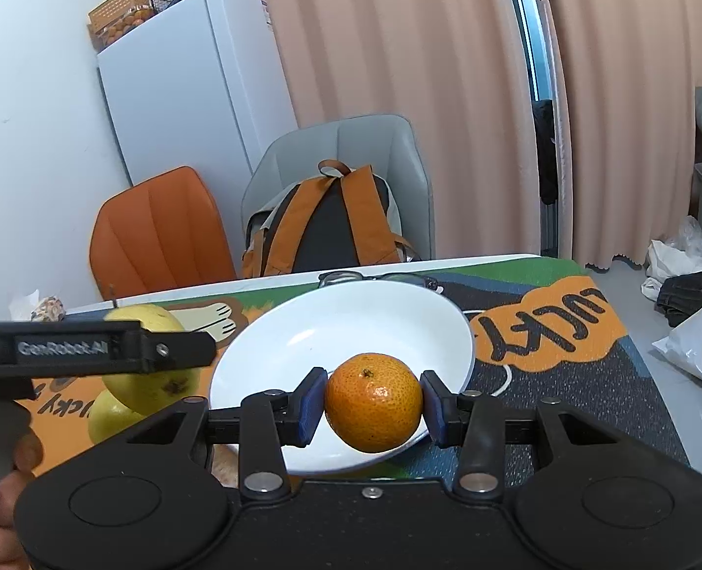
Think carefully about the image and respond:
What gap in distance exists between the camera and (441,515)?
1.91 inches

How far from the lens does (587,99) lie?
1088 millimetres

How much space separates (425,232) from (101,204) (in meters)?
1.06

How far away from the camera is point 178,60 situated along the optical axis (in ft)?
2.91

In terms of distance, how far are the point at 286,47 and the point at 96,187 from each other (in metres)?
0.90

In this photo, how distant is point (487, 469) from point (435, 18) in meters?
1.50

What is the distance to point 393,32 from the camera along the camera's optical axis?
1.15m

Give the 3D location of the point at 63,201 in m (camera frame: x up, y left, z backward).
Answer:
(0.256, 0.895, -0.853)

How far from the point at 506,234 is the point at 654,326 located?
0.77 metres

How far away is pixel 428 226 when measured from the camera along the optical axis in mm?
693

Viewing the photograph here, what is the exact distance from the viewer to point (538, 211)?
1411 millimetres

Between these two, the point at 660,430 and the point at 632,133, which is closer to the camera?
the point at 660,430

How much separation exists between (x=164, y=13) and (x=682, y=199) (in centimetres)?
228.2

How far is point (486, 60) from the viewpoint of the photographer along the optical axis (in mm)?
1133

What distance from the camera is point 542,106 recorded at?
127.9 centimetres

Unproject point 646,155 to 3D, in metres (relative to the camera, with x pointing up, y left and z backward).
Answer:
(0.578, -1.279, -1.136)

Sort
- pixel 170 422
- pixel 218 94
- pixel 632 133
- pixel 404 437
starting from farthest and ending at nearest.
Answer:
pixel 632 133 → pixel 218 94 → pixel 404 437 → pixel 170 422

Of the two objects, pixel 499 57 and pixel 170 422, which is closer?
pixel 170 422

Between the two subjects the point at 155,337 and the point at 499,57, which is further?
the point at 499,57

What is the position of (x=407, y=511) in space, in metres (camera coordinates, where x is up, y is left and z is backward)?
(-0.036, -0.009, -0.050)

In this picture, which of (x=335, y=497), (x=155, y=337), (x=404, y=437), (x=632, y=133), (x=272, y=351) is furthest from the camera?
(x=632, y=133)

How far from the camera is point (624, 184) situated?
48.41 inches

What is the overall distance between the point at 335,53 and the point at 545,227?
118.7 centimetres
